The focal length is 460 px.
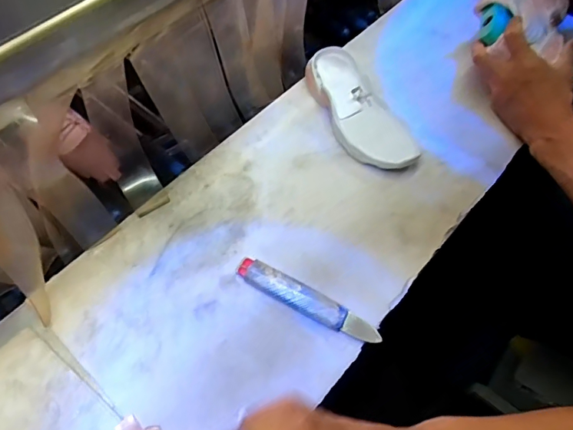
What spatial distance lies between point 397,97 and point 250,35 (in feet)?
0.789

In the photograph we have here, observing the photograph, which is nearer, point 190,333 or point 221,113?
point 190,333

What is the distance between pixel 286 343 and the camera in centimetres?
46.2

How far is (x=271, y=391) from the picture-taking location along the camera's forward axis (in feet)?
1.436

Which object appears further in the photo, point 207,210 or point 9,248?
point 207,210

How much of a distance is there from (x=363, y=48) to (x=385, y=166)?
233mm

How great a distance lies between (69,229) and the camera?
0.502m

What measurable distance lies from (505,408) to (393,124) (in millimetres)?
777

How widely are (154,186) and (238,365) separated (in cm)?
24.0

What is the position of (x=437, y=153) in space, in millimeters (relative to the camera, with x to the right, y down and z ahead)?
(205, -84, 619)

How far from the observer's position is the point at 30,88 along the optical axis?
363mm

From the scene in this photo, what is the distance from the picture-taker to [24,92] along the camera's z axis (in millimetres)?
360

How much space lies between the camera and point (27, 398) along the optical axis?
0.430 metres

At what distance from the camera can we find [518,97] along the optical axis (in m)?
0.550

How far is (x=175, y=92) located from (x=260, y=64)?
13.5 centimetres

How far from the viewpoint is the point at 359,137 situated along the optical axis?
579 millimetres

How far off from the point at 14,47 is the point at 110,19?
0.077 metres

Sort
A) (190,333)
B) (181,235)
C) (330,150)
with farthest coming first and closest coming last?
(330,150) → (181,235) → (190,333)

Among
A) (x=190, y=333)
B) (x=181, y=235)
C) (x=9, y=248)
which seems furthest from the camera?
(x=181, y=235)

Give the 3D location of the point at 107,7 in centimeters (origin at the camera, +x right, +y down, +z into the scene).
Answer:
(-14.4, -16.8, 36.9)

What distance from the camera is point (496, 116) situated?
2.003ft

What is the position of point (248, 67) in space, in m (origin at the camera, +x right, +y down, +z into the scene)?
(-0.048, -0.187, 0.581)

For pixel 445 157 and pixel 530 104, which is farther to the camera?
pixel 445 157
